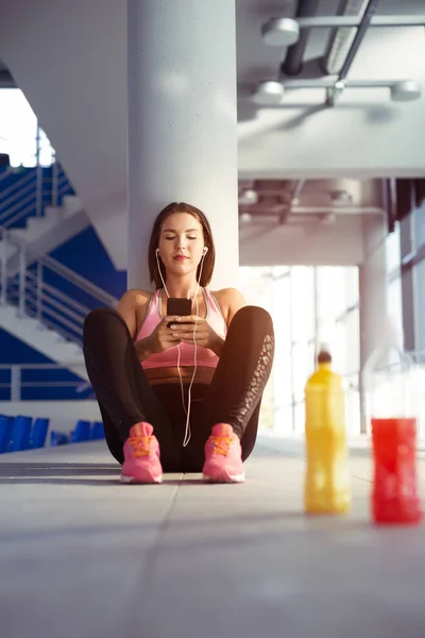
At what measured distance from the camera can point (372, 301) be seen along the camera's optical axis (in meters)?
9.07

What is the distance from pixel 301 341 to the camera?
12.2 m

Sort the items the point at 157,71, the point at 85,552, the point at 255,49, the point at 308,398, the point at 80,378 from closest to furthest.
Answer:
the point at 85,552, the point at 308,398, the point at 157,71, the point at 255,49, the point at 80,378

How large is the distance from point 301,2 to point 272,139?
124 centimetres

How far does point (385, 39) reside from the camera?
4910 millimetres

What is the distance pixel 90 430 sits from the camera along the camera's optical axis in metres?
5.77

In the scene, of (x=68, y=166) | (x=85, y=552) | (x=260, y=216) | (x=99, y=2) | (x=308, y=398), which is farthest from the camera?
(x=260, y=216)

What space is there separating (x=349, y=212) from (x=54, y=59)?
15.8 ft

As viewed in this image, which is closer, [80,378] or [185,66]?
[185,66]

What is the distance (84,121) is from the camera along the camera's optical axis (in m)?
5.20

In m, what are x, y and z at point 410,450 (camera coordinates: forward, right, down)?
(1.04, 0.26, 0.17)

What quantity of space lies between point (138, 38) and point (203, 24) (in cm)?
22

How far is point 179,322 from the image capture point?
6.40 feet

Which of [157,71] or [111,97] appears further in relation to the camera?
[111,97]

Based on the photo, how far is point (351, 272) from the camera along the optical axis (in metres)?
10.6

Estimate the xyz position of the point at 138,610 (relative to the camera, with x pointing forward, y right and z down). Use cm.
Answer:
(60, -6, 22)

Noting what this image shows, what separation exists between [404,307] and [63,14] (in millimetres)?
5022

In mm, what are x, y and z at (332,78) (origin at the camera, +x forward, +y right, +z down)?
(5070, 773, -1556)

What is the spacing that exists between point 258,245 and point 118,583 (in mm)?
8319

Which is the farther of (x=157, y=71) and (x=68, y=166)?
(x=68, y=166)

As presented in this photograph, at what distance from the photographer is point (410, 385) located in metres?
7.18

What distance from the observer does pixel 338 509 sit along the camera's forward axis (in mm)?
1169

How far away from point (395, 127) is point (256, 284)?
828 centimetres
